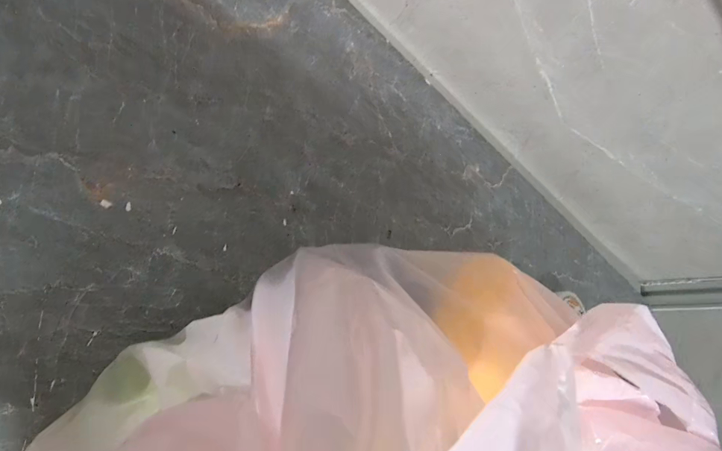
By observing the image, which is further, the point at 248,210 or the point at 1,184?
the point at 248,210

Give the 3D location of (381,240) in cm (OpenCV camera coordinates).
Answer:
(1.3, 1.3, 45.9)

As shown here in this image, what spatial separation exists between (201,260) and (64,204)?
9.3 centimetres

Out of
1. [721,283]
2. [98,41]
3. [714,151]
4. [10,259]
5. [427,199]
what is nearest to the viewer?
[10,259]

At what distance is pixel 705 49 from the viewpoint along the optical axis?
521mm

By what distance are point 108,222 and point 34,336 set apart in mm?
74

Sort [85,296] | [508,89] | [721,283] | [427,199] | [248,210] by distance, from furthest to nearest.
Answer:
[721,283] > [508,89] > [427,199] > [248,210] > [85,296]

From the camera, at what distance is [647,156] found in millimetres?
657

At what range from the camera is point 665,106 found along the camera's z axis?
0.585m

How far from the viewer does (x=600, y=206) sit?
29.68 inches

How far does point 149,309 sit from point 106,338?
0.101 ft

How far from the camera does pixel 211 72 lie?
35.1 centimetres

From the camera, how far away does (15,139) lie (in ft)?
0.810

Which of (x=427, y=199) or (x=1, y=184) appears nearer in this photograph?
(x=1, y=184)

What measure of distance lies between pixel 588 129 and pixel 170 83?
1.580 ft

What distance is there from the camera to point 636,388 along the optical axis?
28.1cm

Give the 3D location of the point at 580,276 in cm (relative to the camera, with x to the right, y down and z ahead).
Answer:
(28.0, 6.5, 74.1)

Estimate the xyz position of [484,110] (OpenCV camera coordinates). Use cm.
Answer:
(13.0, -12.0, 60.9)

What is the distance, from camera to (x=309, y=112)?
16.44 inches

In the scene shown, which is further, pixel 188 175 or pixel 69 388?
pixel 188 175

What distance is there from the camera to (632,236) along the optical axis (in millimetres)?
815

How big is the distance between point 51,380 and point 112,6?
22.0 cm

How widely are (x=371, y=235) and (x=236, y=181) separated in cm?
14.3
